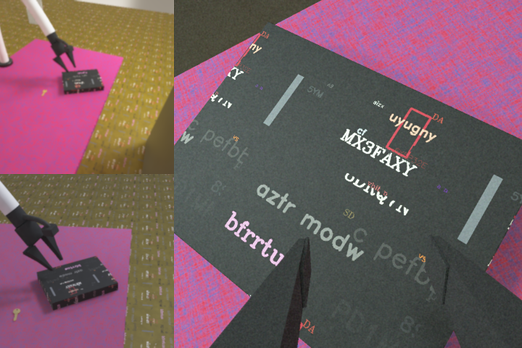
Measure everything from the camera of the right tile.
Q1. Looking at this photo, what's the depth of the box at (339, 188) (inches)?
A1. 6.4 inches

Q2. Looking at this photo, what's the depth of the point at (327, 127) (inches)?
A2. 6.8 inches

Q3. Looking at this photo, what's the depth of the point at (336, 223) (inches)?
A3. 6.2 inches

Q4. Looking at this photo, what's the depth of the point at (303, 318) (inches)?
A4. 5.8 inches

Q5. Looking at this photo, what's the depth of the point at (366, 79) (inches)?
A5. 7.0 inches

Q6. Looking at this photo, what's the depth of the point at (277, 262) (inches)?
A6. 6.2 inches

